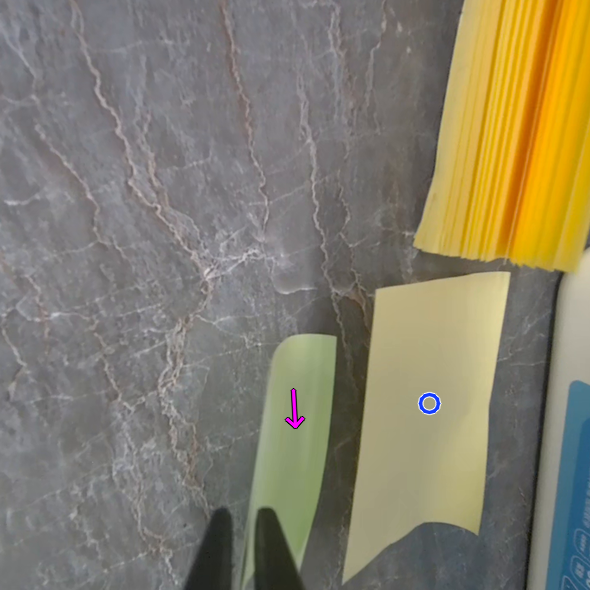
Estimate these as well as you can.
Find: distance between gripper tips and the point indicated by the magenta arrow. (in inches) 1.8 inches
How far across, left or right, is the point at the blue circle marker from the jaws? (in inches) 2.9 inches right
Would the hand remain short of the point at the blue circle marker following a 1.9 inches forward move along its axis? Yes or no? yes
